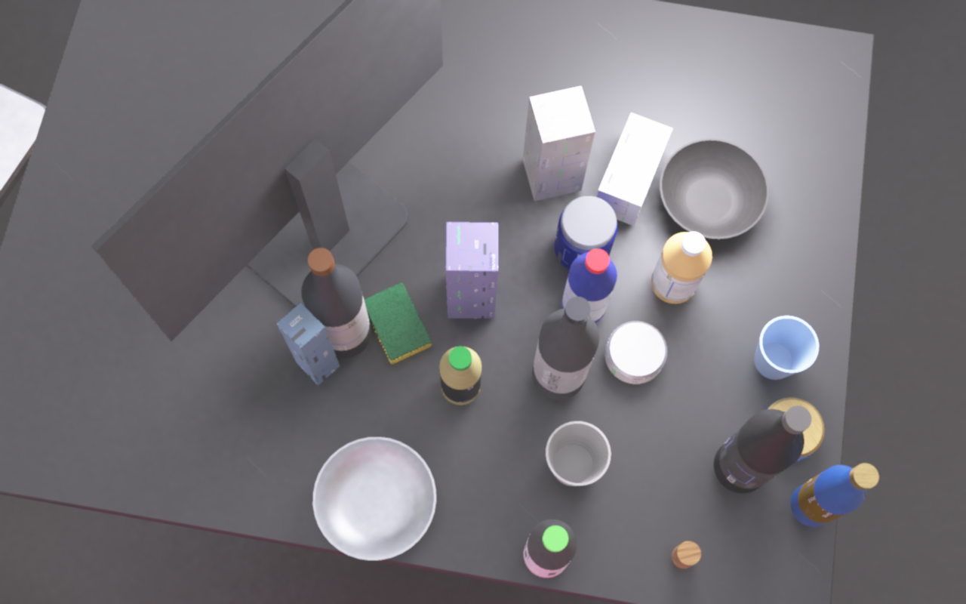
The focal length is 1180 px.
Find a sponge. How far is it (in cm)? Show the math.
Position in the image: (397, 323)
Endpoints: (381, 291), (412, 354)
Size in pixels = sqrt((412 - 381)**2 + (354 - 291)**2) = 70 px
Real size ~ 10.2 cm
Distance from the camera = focal length * real size / size in pixels = 1180 * 10.2 / 70 = 171.9 cm
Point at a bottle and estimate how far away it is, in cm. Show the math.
Position in the image: (592, 281)
Endpoints: (568, 275), (612, 291)
Size in pixels = sqrt((612 - 568)**2 + (291 - 275)**2) = 47 px
Real size ~ 6.2 cm
Distance from the camera = focal length * real size / size in pixels = 1180 * 6.2 / 47 = 155.7 cm
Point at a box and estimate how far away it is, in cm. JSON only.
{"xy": [557, 143], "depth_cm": 158.8}
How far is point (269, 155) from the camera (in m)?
1.413
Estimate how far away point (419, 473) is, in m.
1.611
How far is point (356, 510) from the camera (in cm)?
161.1
